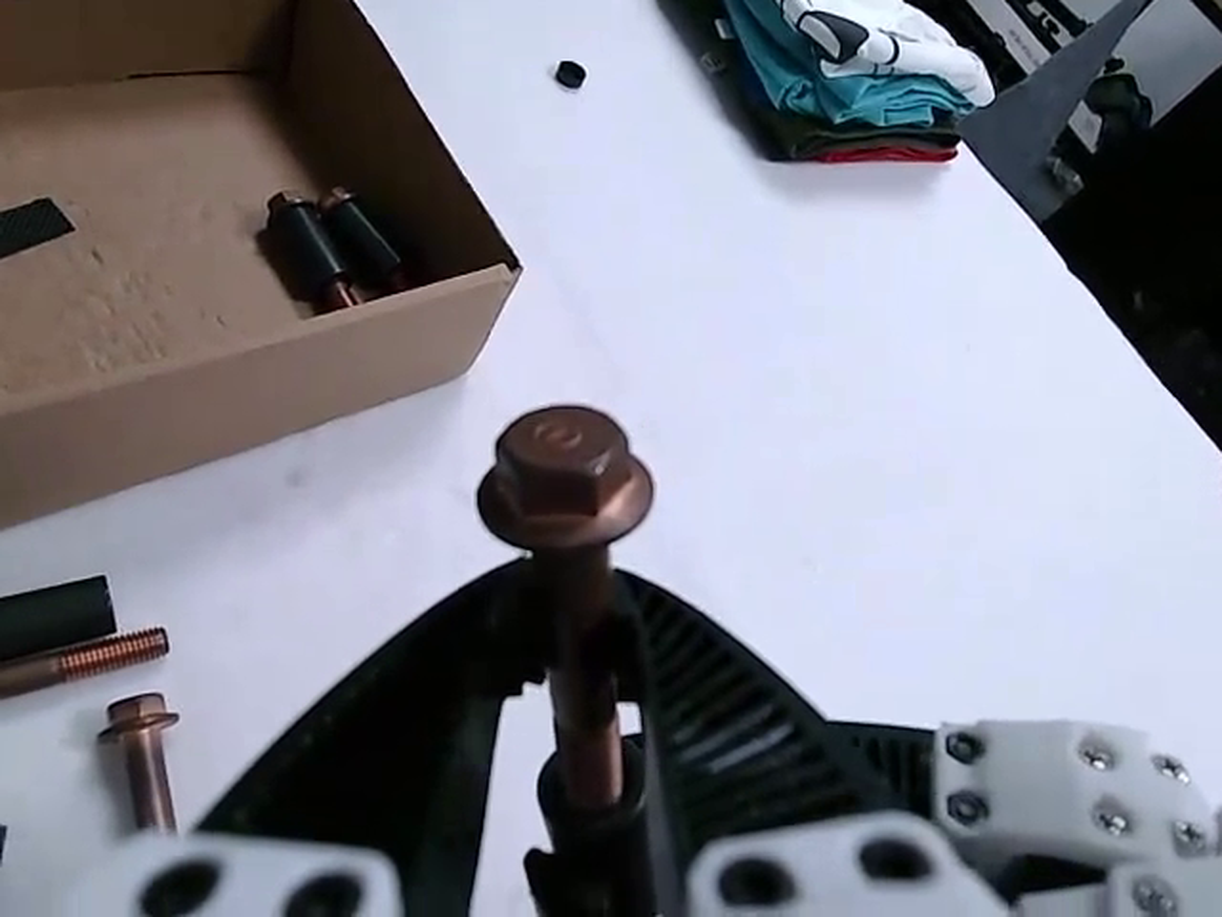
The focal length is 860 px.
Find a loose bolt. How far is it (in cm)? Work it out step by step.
Location: (140, 751)
Edge pixels: (136, 827), (139, 693)
Apparent span = sqrt((139 - 136)^2 + (827 - 693)^2) = 134 px
Real span: about 3.5 cm
Distance = focal length * real span / apparent span = 860 * 3.5 / 134 = 22.5 cm
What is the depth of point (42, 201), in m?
0.317
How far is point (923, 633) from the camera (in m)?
0.383
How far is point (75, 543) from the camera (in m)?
0.267
